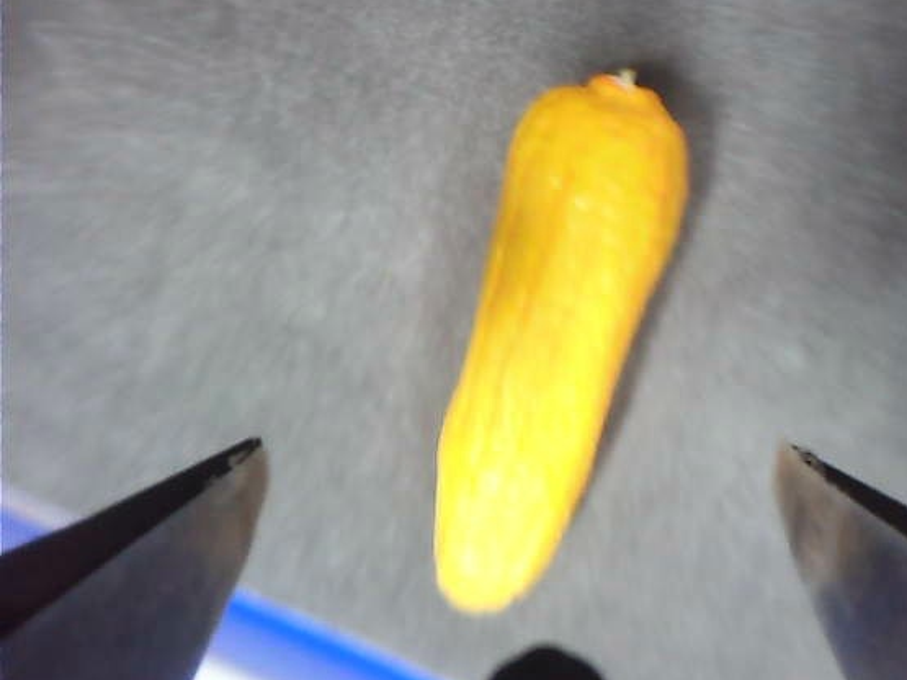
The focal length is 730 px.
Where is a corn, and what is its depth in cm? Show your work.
Position in the image: (556, 339)
Edges: (472, 322), (628, 360)
Apparent size = √((628 − 472)² + (360 − 322)²) = 161 px
Physical size ≈ 3.9 cm
Depth = focal length × physical size / apparent size = 730 × 3.9 / 161 = 17.7 cm
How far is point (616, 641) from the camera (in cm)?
21.4
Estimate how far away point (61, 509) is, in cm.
23.9
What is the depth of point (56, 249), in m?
0.227
